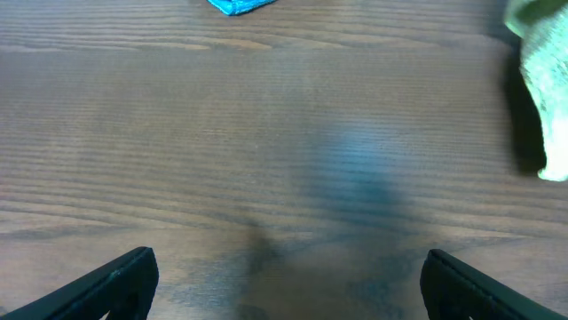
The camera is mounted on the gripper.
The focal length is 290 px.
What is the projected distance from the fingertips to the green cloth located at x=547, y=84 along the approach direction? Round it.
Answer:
0.12 metres
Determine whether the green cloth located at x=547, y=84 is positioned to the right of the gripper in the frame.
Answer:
yes
